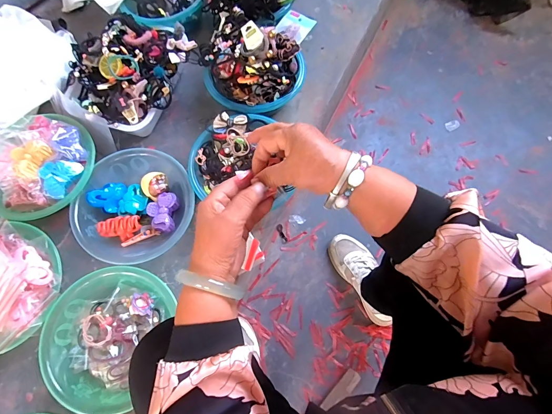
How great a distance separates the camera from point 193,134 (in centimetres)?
74.2

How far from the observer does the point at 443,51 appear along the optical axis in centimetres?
109.8

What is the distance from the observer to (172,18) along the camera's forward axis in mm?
775

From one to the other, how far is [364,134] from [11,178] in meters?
0.896

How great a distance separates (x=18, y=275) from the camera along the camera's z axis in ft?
1.591

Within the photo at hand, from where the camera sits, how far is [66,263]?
2.029ft

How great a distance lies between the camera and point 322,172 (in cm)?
30.3

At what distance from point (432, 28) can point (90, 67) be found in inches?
43.62

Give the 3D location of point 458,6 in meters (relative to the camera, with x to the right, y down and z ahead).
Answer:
(0.660, -0.728, 1.192)

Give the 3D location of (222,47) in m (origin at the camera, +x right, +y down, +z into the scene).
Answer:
(-0.118, -0.344, 0.678)

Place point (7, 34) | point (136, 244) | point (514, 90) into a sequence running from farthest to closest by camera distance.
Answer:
point (514, 90) → point (7, 34) → point (136, 244)

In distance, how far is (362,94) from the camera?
1.040m

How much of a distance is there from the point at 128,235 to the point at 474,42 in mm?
1284

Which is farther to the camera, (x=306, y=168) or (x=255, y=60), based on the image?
(x=255, y=60)

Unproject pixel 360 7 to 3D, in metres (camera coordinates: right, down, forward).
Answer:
(0.237, -0.563, 0.911)

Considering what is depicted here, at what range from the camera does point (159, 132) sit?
73.9 centimetres

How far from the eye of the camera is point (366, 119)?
3.277 ft

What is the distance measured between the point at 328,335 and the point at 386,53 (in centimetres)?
95.5

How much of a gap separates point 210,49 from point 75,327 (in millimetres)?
635

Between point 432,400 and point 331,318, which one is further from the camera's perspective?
point 331,318

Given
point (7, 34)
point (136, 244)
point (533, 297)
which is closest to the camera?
point (533, 297)

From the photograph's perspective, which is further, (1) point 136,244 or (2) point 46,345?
(1) point 136,244

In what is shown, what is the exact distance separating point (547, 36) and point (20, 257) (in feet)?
5.609
